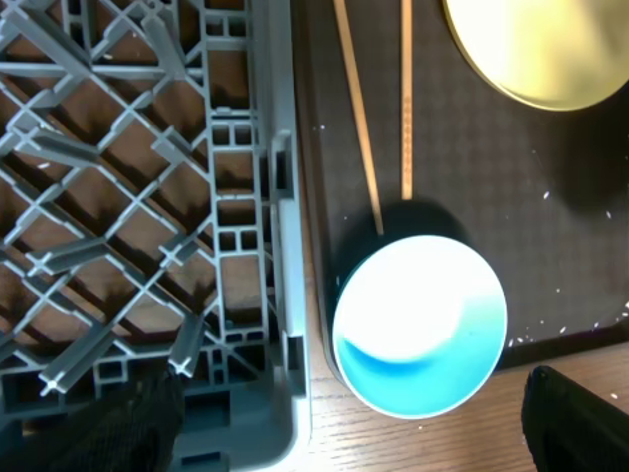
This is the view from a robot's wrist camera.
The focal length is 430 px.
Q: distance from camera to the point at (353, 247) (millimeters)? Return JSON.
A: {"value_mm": 307}
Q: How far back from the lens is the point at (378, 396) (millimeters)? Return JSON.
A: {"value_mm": 283}
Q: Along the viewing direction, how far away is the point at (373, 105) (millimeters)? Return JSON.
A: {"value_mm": 302}
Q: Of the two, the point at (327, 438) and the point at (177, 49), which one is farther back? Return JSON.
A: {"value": "point at (327, 438)"}
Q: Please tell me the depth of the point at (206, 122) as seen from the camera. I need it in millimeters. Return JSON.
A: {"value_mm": 273}
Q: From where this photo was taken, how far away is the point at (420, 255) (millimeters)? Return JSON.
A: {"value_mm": 299}
